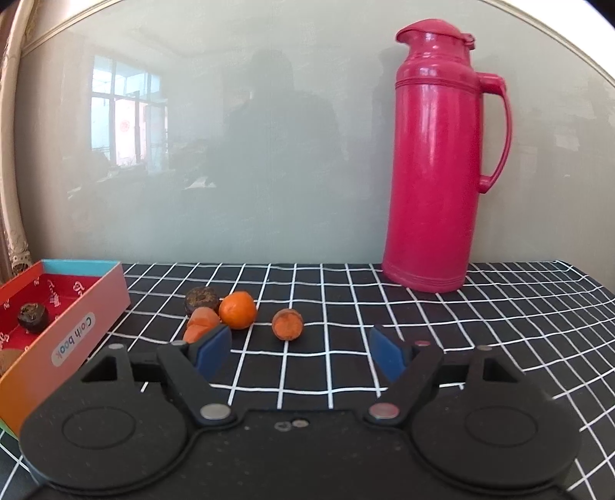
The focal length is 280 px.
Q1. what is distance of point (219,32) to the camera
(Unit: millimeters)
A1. Point (219,32) sits about 339 mm away.

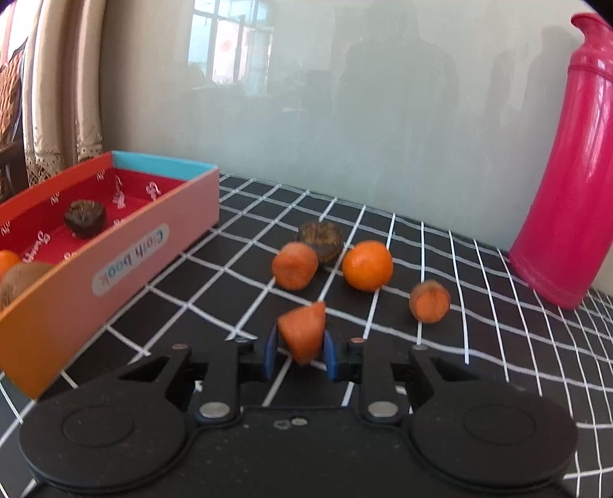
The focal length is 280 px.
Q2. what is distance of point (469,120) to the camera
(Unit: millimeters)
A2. Point (469,120) sits about 287 mm away.

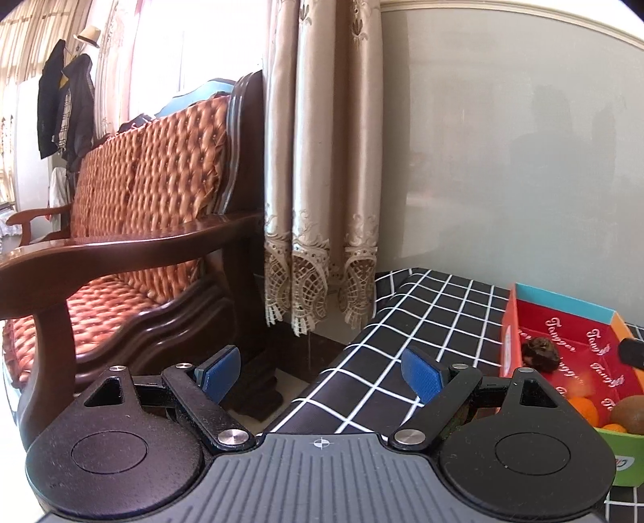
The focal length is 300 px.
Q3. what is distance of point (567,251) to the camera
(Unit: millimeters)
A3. Point (567,251) sits about 400 mm away.

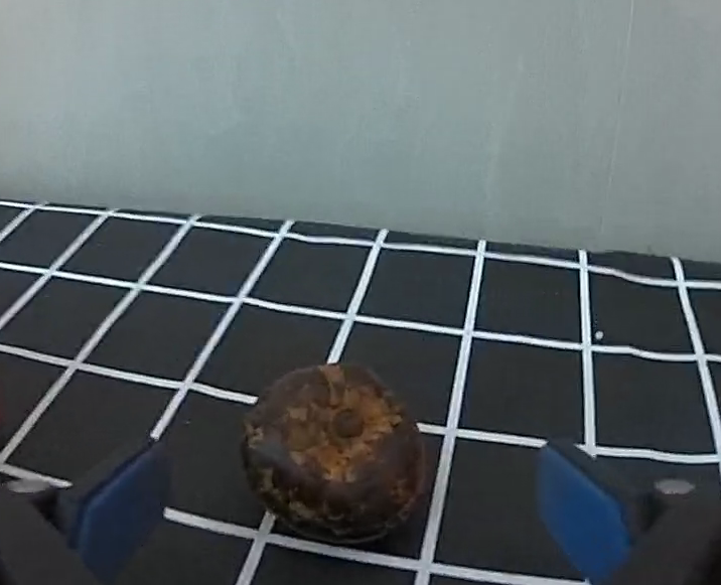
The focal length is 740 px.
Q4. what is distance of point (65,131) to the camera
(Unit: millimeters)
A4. Point (65,131) sits about 349 mm away.

